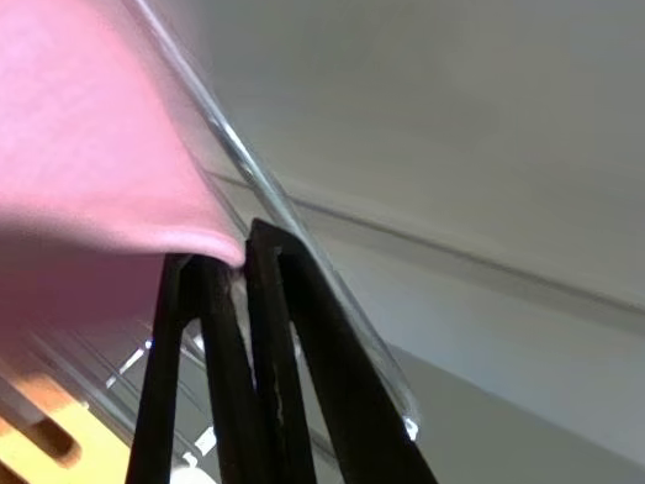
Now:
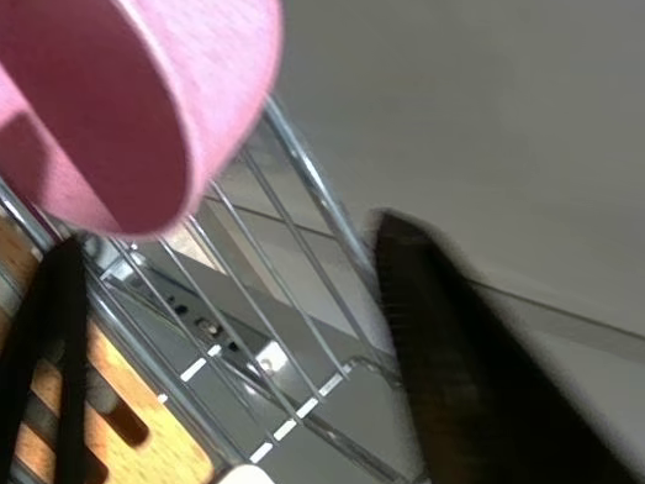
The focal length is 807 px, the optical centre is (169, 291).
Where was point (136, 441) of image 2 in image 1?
[62, 455]
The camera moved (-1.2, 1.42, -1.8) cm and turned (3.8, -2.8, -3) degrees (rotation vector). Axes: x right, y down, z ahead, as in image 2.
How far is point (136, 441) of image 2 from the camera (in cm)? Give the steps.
Match in image 1: (62, 455)
Lens distortion: small
With the camera's turn undone = (62, 455) rotated by (-3.8, 2.8, 3) degrees = (91, 506)
Shift in y = 506 − 441 = 65 px
Pixels from centre = 506 − 291 = 215 px
Depth = (focal length × move down − pixels from centre × move ahead) / shift = (807 × 1.42 − 215 × (-1.8)) / 65 = (1145.94 − (-387)) / 65 = 1532.94 / 65 = 23.6 cm
